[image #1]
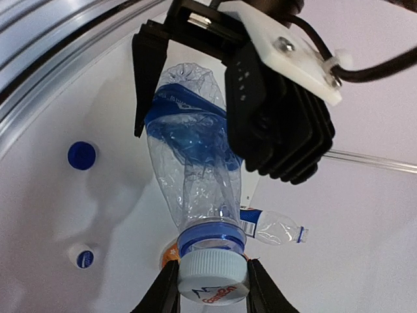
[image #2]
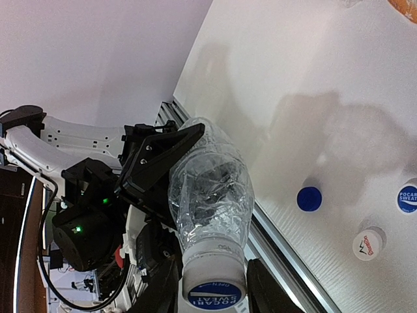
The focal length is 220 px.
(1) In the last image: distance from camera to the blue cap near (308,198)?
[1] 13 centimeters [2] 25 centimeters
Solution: 2
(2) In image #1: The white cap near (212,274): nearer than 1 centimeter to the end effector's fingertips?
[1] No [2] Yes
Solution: 1
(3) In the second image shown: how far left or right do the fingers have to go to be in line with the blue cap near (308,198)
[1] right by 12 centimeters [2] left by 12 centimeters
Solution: 1
